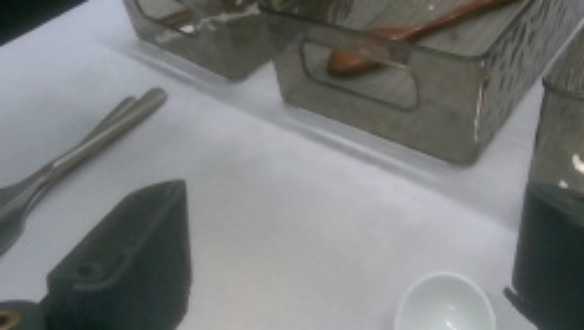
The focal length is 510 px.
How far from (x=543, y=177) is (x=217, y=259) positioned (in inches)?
7.02

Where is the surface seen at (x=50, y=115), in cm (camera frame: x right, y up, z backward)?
(-19.9, 4.1, -42.3)

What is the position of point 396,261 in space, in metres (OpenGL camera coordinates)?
(0.055, -0.050, -0.261)

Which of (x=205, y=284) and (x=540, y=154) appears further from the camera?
(x=205, y=284)

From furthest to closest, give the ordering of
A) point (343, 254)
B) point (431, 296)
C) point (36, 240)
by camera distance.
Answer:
1. point (36, 240)
2. point (343, 254)
3. point (431, 296)

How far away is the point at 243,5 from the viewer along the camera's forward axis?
378 millimetres

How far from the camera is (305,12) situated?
368 mm

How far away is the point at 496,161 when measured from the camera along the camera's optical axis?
298mm

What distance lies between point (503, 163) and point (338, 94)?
0.110 m

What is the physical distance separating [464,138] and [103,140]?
0.252 m

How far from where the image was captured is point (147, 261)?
7.5 centimetres

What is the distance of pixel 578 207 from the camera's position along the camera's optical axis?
3.29 inches

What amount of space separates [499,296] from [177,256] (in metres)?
0.196

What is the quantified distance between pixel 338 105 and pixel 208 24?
0.122 metres

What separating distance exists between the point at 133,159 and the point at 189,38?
115 mm

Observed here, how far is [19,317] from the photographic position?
6.4 centimetres

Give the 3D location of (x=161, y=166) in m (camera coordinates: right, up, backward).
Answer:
(-0.089, -0.001, -0.351)

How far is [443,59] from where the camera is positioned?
0.839 feet

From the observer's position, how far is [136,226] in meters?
0.077

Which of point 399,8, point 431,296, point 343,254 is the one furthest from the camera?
point 399,8

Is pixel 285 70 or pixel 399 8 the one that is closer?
pixel 285 70

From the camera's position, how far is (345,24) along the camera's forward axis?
410mm

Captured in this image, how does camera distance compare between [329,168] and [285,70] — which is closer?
[329,168]
